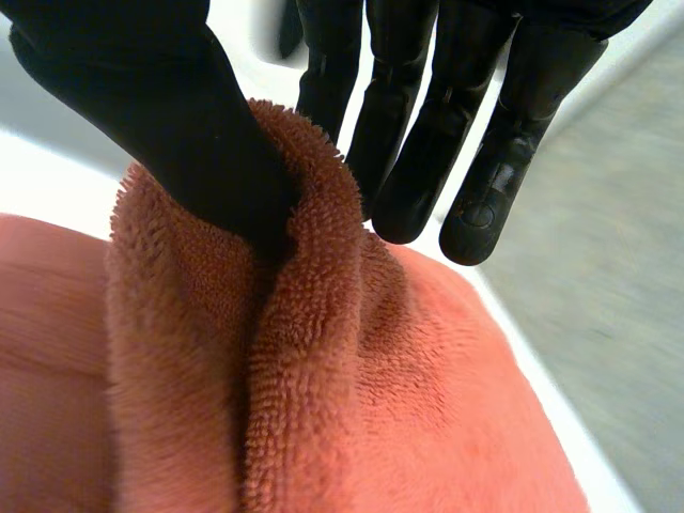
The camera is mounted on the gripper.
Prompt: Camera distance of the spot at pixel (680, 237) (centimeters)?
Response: 59.4 centimeters

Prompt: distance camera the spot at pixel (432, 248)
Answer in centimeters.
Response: 69.6 centimeters

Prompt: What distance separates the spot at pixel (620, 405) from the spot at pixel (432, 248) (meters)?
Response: 0.341 meters

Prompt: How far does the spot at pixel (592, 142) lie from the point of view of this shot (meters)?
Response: 0.737 meters

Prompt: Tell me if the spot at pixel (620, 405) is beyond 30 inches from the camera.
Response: nope

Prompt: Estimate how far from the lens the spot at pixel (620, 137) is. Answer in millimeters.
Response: 705 millimeters

